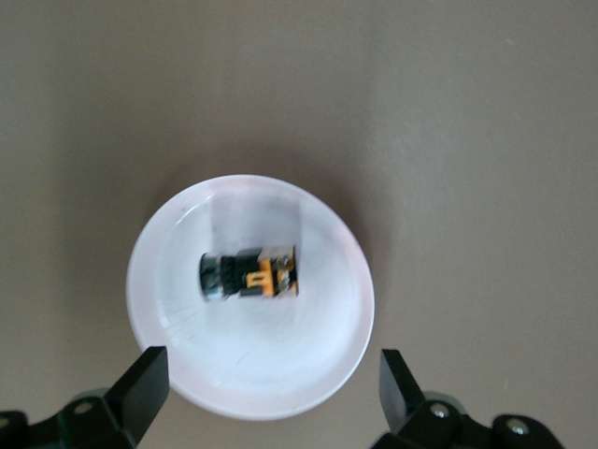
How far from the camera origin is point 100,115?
27.8 cm

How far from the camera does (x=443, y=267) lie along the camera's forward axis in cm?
26.1

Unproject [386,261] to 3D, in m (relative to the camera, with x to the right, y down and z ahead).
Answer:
(0.062, 0.026, 0.266)

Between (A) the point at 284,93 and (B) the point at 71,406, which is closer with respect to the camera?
(B) the point at 71,406

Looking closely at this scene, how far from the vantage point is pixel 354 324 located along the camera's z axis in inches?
10.49

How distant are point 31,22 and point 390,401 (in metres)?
0.355

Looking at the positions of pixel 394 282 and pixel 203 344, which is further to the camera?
pixel 203 344

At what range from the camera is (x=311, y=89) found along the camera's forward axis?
256mm

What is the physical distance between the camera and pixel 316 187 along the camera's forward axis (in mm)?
265

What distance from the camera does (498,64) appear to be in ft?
0.780

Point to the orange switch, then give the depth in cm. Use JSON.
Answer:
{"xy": [249, 273], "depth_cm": 24.0}

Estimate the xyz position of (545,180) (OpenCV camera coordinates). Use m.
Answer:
(0.166, -0.031, 0.244)

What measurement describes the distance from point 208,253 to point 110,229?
8.6cm

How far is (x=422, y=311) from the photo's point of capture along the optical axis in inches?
10.53

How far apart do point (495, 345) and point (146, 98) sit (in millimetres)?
319

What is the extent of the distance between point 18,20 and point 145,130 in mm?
129

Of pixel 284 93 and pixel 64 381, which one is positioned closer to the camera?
pixel 284 93

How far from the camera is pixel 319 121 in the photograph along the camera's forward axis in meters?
0.258
